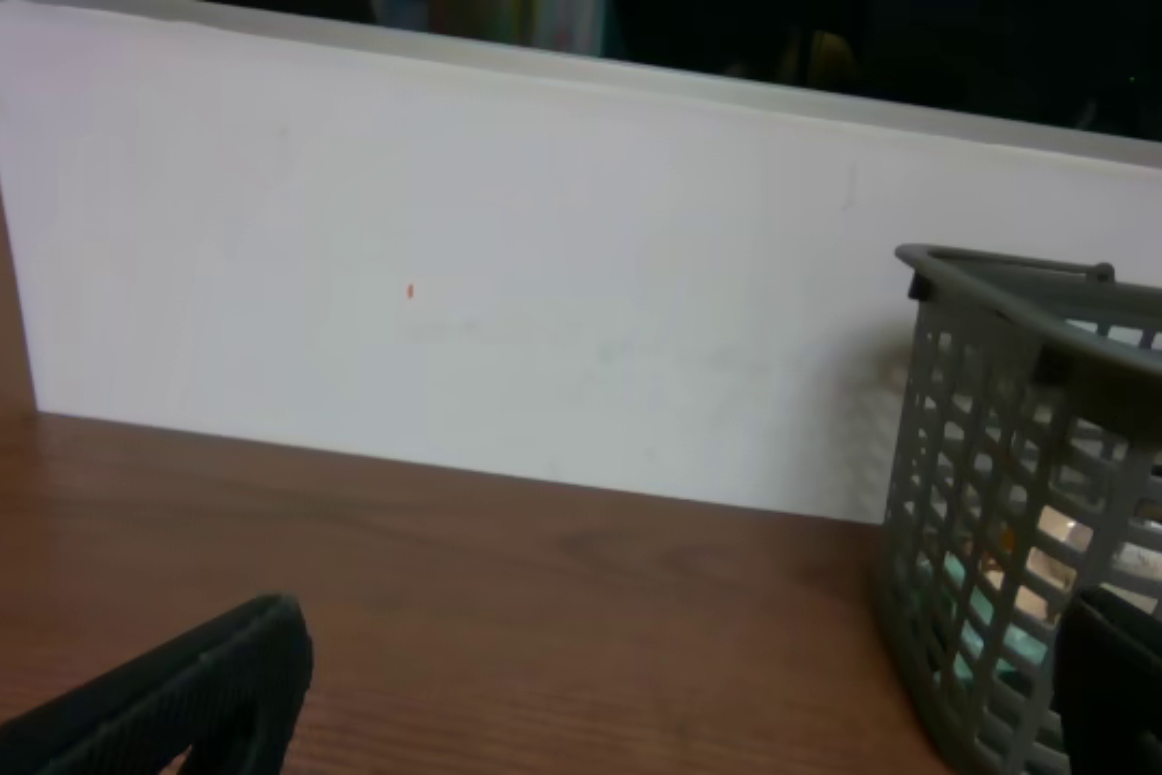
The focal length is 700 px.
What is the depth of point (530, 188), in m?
0.589
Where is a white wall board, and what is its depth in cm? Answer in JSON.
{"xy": [642, 343], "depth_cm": 63.2}
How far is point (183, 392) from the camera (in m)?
0.665
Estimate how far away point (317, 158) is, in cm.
58.6
